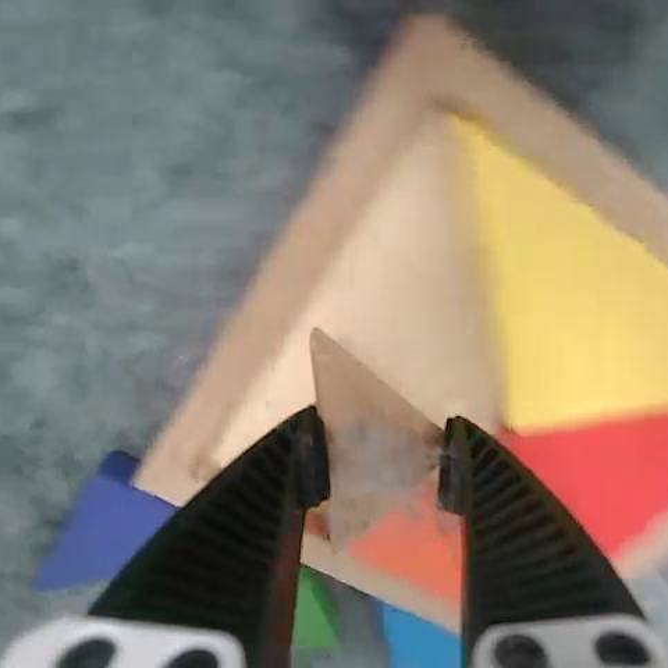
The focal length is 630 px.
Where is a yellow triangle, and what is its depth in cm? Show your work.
Position in the image: (604, 333)
Edge pixels: (510, 426), (640, 244)
Size in pixels = sqrt((640 - 510)^2 + (426 - 244)^2) = 224 px
Physical size ≈ 4.8 cm
Distance = focal length * physical size / size in pixels = 630 * 4.8 / 224 = 13.5 cm
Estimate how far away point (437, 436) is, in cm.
12.9
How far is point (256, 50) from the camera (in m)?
0.11
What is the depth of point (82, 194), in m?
0.12
